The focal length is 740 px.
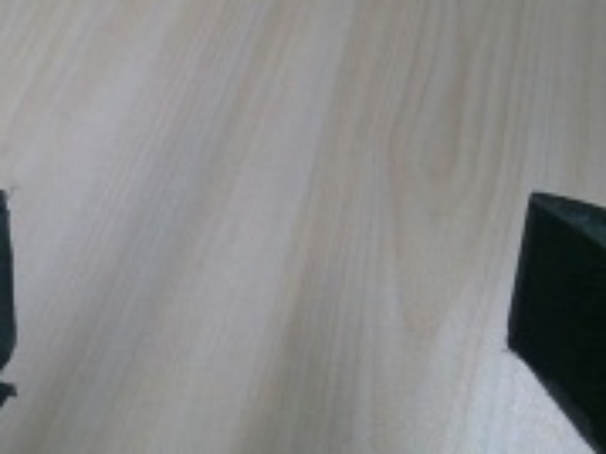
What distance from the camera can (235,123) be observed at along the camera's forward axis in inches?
8.65

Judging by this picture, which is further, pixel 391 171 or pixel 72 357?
pixel 391 171

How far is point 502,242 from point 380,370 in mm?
52

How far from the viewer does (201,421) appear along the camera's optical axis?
0.169 metres

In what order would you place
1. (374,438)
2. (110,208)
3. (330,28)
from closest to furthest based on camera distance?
(374,438) < (110,208) < (330,28)

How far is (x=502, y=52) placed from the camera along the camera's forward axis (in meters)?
0.246

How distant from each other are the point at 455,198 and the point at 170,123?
0.278 ft

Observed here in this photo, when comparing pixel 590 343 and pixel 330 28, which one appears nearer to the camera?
pixel 590 343

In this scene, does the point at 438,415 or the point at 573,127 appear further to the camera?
the point at 573,127

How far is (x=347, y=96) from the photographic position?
22.9 cm

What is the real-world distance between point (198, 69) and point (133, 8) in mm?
37

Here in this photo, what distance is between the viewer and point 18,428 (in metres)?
0.163

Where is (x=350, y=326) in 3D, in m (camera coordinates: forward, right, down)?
(0.186, 0.011, 0.025)

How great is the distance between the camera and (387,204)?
208 millimetres

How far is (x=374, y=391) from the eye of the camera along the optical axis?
178 millimetres

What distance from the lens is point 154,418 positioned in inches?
6.61

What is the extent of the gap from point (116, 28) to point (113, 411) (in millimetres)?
131

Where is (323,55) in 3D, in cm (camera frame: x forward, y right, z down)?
(23.9, 0.6, -5.5)

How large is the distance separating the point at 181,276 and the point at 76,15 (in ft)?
0.358

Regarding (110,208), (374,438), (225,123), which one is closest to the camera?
(374,438)

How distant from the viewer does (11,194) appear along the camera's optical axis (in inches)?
7.78

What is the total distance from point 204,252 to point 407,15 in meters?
0.116

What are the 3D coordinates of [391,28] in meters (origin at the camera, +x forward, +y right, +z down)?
(0.249, 0.029, -0.066)
